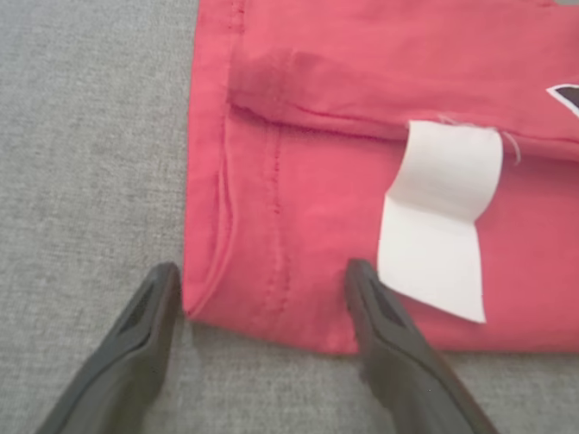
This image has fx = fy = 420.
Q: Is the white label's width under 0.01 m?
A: No
